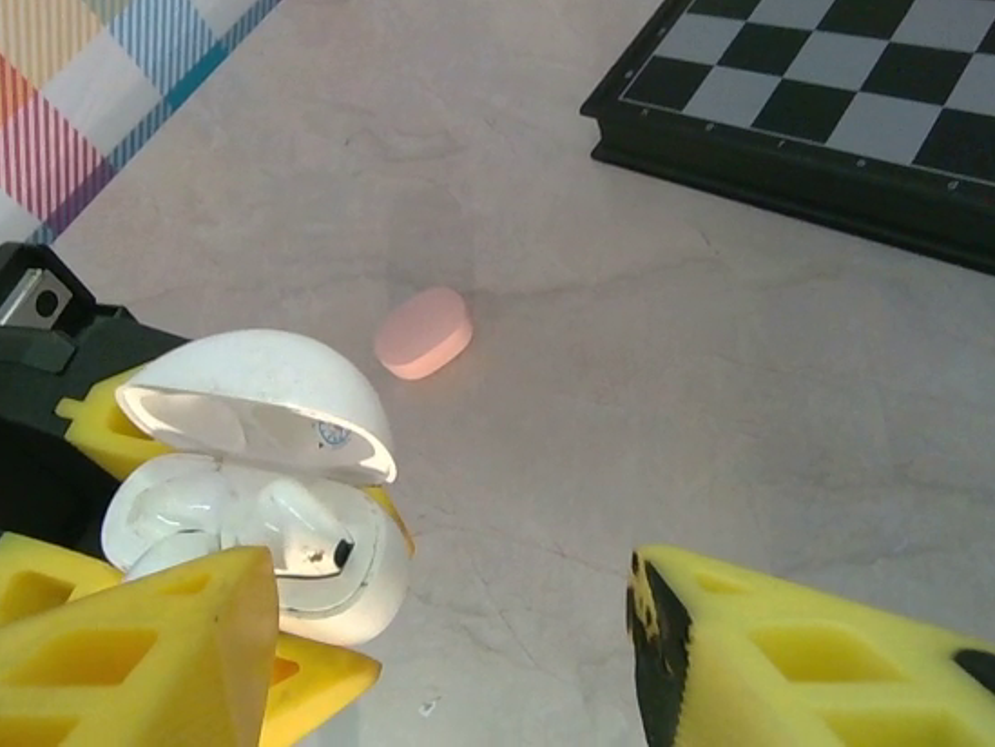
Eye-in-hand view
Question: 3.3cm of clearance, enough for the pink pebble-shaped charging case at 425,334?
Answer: nope

